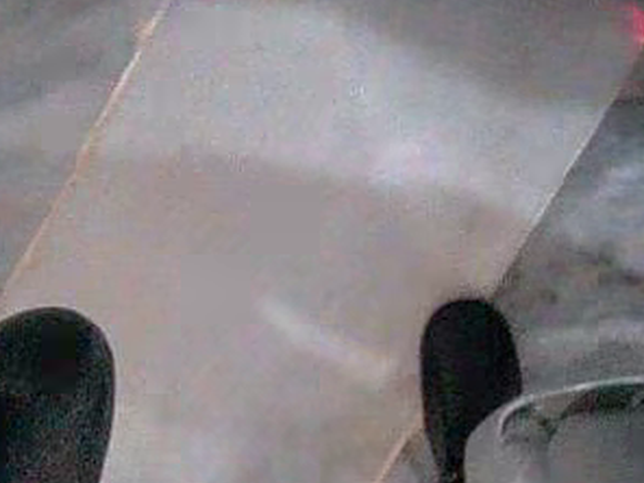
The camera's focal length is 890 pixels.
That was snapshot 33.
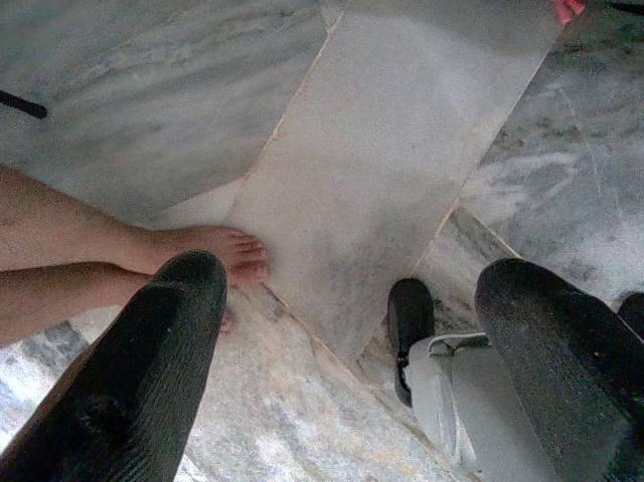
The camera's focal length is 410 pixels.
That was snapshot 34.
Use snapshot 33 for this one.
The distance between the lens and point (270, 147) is 639 millimeters.
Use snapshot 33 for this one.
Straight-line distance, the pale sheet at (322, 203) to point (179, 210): 105 millimeters.
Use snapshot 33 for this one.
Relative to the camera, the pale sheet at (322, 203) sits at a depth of 635 millimeters.
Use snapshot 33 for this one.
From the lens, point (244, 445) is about 640 millimeters away.
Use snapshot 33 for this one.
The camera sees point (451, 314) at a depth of 613 millimeters.
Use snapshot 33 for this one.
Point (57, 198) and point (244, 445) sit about 227 millimeters from each other.
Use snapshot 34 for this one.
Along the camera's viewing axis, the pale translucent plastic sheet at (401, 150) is 641 millimeters out.
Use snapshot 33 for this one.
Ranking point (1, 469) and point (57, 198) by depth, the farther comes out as point (57, 198).
